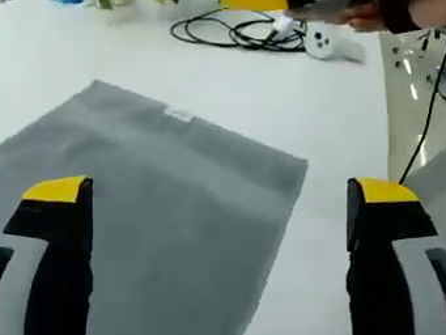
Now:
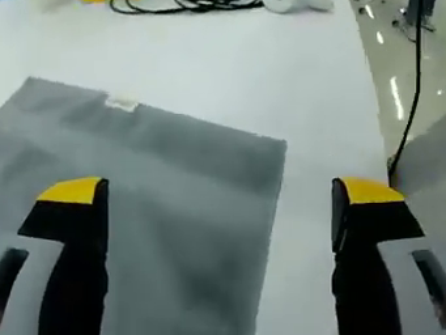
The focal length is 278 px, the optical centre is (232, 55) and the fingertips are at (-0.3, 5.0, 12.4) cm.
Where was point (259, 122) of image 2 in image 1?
[289, 143]
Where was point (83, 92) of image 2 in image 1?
[145, 100]
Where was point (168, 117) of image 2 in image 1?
[216, 129]
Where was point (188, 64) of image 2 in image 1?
[238, 92]
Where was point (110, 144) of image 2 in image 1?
[166, 143]
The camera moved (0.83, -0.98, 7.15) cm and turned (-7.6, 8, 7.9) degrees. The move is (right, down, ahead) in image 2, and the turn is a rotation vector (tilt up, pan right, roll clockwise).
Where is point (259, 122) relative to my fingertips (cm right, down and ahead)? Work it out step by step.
In image 1: (289, 143)
Lens distortion: too large to triangulate
Depth ≈ 28.0 cm
Right of the camera ≈ 2.8 cm
Down from the camera ≈ 6.9 cm
Offset = (right, down, depth) - fingertips = (2.8, 6.9, 28.0) - (-0.3, 5.0, 12.4) = (3.1, 1.9, 15.6) cm
Would closing now pinch that exact spot? no
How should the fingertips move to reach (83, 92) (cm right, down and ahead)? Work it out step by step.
In image 1: (145, 100)
Lens distortion: too large to triangulate
Depth ≈ 29.9 cm
Right of the camera ≈ -18.0 cm
Down from the camera ≈ 4.4 cm
Offset = (right, down, depth) - fingertips = (-18.0, 4.4, 29.9) - (-0.3, 5.0, 12.4) = (-17.7, -0.6, 17.5) cm
Would closing now pinch that exact spot? no
